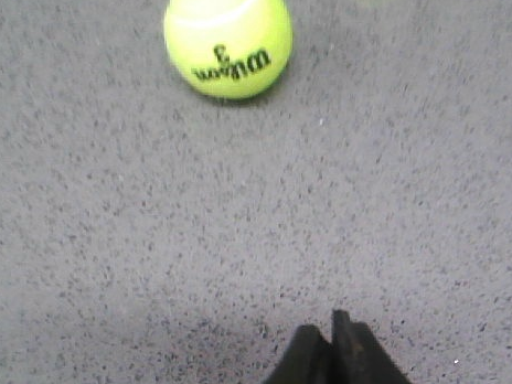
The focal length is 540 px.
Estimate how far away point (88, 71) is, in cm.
31.7
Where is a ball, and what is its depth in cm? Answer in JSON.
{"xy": [230, 43], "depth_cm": 27.1}
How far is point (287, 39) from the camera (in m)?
0.294
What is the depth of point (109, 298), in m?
0.263
